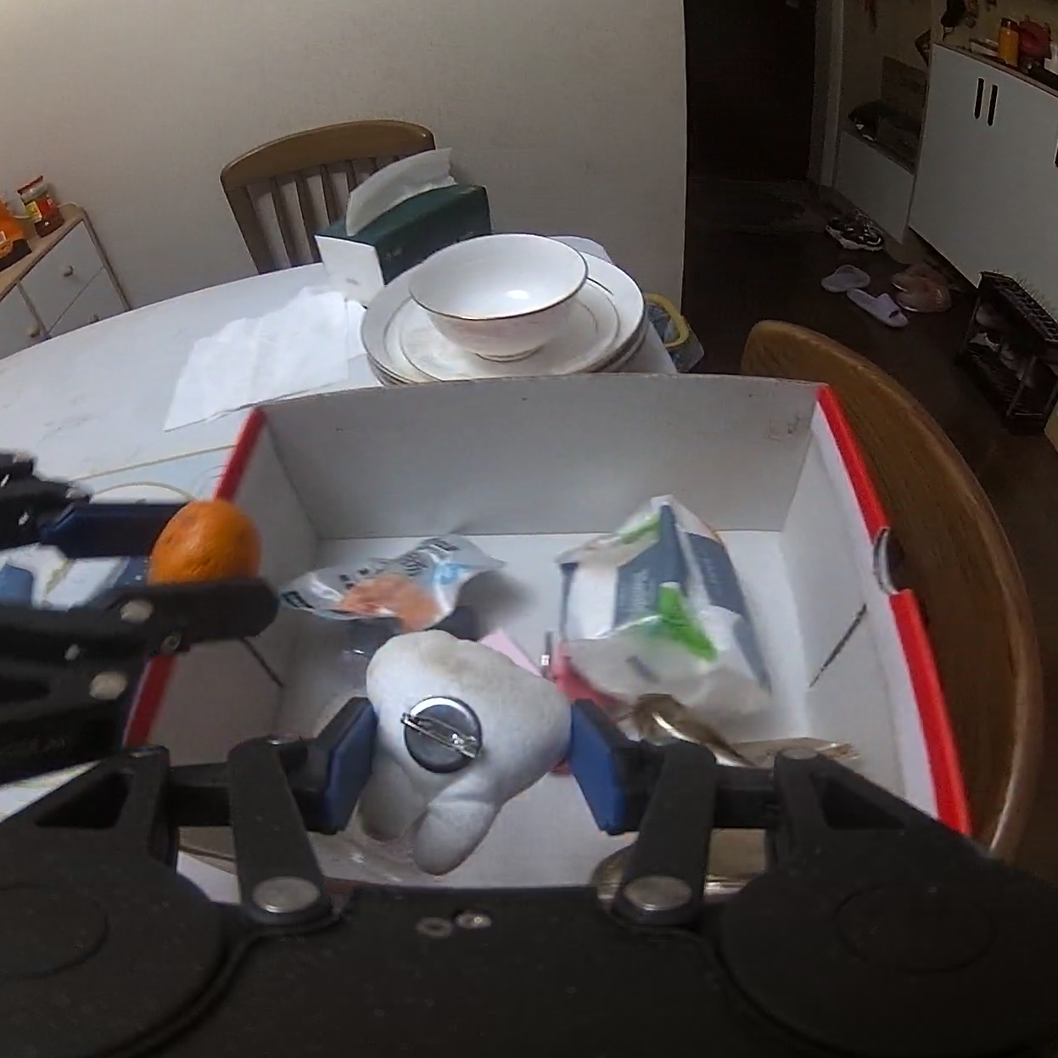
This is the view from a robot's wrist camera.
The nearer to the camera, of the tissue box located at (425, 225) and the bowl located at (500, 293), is the bowl.
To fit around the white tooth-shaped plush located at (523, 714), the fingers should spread 3.9 centimeters.
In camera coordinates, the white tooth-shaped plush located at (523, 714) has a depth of 13.0 centimeters.
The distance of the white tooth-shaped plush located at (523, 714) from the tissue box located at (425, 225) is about 48.6 centimeters.
